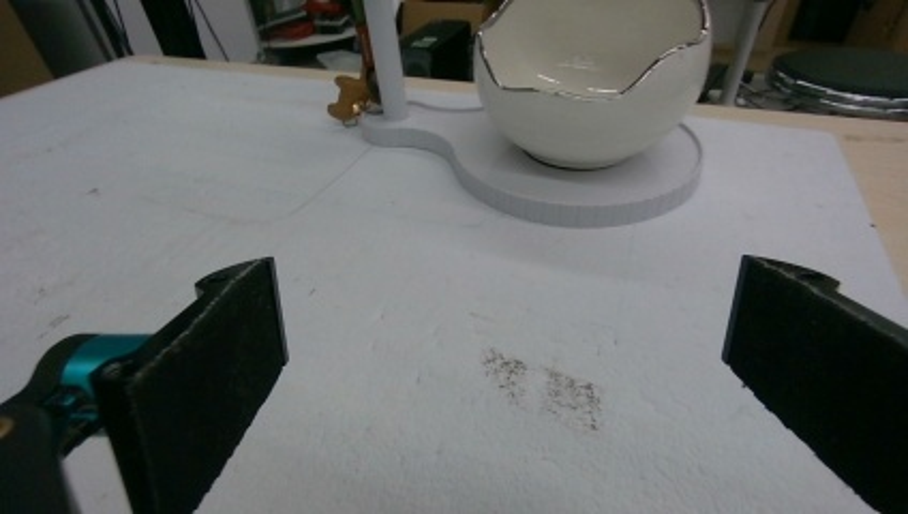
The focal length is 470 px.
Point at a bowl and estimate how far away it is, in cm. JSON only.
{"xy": [592, 67], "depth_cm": 32.0}
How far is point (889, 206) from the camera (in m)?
0.28
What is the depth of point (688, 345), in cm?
20.0
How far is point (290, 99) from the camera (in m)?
0.46
